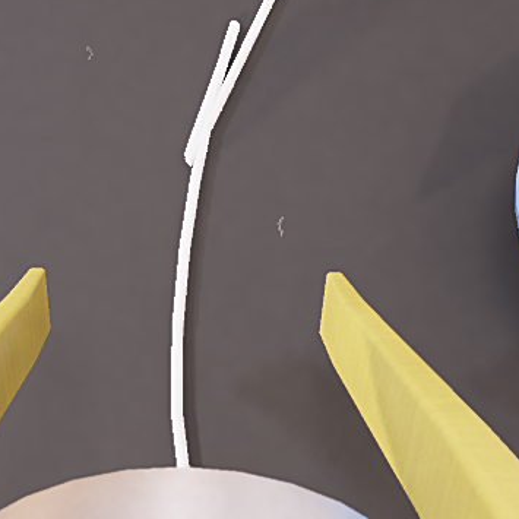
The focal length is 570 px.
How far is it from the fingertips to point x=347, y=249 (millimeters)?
About 76mm
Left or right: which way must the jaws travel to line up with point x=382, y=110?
Right
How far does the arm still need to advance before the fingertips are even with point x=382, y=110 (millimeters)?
About 78mm
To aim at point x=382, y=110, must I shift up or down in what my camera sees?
Up
